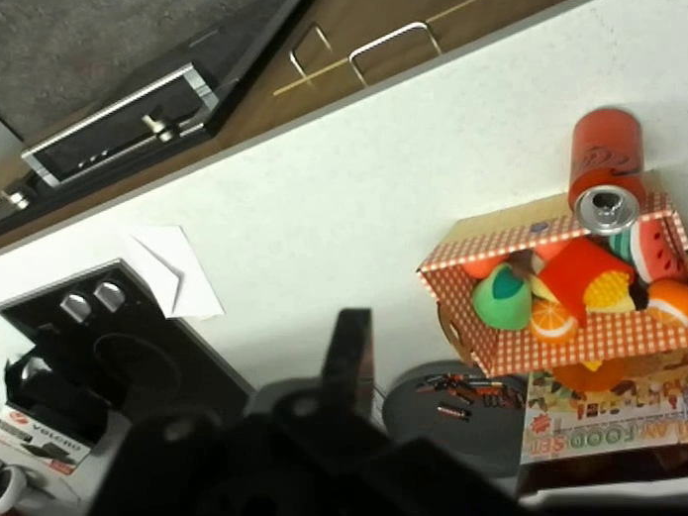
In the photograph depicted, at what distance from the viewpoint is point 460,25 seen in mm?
775

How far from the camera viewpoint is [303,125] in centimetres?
81.8

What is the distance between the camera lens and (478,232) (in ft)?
2.579

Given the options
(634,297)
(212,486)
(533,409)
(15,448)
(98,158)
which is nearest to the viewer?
(212,486)

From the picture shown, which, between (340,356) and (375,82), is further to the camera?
(375,82)

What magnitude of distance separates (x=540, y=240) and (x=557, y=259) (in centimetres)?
5.8

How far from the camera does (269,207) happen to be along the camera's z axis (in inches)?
36.15

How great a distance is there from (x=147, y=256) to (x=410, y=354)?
0.385m

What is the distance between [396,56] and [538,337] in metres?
0.356

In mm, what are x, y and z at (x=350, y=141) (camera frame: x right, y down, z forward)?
(9, -131, 812)

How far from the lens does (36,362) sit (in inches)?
51.37

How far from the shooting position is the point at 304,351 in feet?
3.619

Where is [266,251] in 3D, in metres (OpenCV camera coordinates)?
(-0.100, -0.009, 0.974)

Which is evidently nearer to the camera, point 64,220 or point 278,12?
point 64,220

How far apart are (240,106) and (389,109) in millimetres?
343

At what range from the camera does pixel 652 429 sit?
73.1 centimetres

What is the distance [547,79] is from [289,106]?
345 mm

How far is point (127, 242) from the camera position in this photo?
1035mm

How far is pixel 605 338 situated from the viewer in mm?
749

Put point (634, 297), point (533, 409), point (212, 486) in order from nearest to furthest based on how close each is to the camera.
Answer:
point (212, 486), point (634, 297), point (533, 409)

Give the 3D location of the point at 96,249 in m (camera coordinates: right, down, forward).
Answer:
(-0.345, -0.013, 1.067)

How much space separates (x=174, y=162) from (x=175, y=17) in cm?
88.4
